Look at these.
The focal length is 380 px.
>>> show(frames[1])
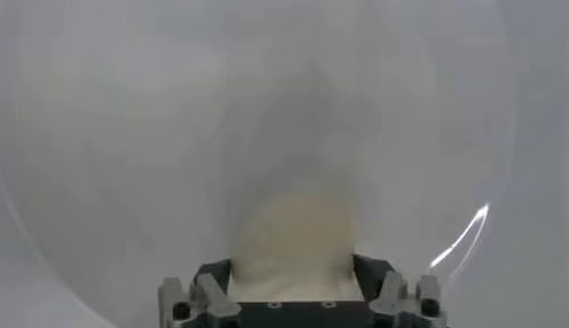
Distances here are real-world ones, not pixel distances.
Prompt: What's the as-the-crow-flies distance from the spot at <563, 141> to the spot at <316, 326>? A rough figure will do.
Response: Roughly 26 centimetres.

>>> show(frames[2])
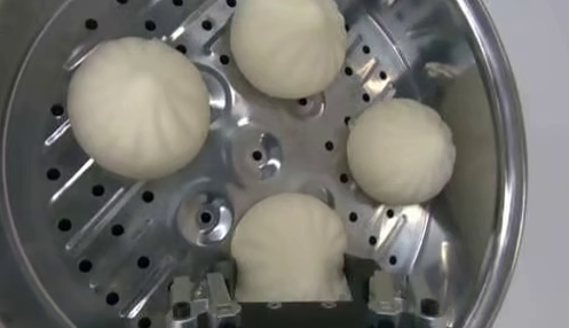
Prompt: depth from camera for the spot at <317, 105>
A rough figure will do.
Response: Roughly 26 centimetres.

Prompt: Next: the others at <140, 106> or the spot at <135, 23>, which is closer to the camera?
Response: The others at <140, 106>.

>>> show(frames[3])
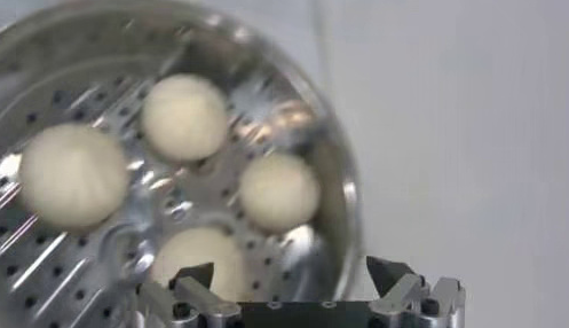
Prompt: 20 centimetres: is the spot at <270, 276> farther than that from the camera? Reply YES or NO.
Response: YES.

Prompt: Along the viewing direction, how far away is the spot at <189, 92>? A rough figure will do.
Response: Roughly 31 centimetres.

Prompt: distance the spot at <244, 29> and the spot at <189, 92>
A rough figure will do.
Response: Roughly 8 centimetres.

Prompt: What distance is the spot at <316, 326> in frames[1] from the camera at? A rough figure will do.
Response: Roughly 15 centimetres.

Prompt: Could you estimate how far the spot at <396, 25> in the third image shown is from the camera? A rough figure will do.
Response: Roughly 57 centimetres.

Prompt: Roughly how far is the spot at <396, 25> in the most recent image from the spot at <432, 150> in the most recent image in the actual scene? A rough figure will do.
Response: Roughly 20 centimetres.

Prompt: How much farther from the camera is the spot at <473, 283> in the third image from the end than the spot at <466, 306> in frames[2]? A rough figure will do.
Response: 7 centimetres.

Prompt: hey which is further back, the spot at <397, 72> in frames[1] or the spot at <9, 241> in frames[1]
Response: The spot at <397, 72> in frames[1].

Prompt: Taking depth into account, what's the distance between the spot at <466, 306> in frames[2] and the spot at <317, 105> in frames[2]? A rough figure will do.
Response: Roughly 15 centimetres.

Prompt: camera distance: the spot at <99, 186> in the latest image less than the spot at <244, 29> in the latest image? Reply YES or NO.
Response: YES.

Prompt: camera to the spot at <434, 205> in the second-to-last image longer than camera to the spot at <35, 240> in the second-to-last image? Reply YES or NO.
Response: YES.

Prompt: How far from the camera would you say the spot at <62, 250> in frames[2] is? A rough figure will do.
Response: Roughly 20 centimetres.

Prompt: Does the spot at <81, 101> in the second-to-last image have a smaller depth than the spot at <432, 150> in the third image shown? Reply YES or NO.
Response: YES.

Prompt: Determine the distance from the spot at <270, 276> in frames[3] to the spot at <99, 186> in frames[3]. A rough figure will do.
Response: Roughly 17 centimetres.

